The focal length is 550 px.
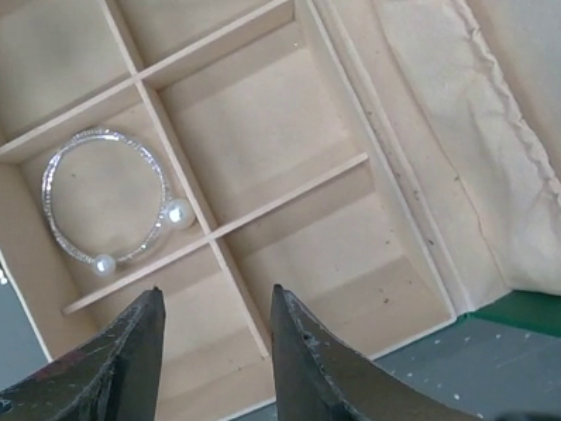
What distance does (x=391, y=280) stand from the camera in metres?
0.282

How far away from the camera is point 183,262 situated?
0.921ft

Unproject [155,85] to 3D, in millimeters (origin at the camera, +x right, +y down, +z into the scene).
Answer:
(-60, -60, 264)

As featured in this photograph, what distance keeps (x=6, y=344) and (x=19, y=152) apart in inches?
4.29

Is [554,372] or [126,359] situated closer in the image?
[126,359]

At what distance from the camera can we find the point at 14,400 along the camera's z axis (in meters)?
0.073

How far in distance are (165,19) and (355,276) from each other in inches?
6.35

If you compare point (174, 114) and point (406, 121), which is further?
point (174, 114)

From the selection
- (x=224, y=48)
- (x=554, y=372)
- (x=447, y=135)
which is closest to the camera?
(x=447, y=135)

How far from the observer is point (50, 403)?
0.073 m

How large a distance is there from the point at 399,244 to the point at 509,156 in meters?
0.103

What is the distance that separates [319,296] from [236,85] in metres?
0.115

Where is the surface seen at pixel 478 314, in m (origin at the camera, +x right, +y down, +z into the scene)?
(0.079, 0.042, 0.227)

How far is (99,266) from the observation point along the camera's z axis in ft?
0.869

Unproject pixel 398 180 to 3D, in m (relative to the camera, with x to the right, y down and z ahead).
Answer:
(0.047, -0.012, 0.228)

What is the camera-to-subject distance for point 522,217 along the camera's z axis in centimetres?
19.4

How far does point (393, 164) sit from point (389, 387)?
0.501 ft

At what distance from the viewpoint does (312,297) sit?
28.3cm

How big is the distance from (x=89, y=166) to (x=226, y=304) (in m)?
0.100

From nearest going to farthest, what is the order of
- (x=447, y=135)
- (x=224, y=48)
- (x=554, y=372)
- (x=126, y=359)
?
(x=126, y=359) < (x=447, y=135) < (x=224, y=48) < (x=554, y=372)

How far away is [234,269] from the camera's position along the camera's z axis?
0.888ft

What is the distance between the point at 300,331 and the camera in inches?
4.32
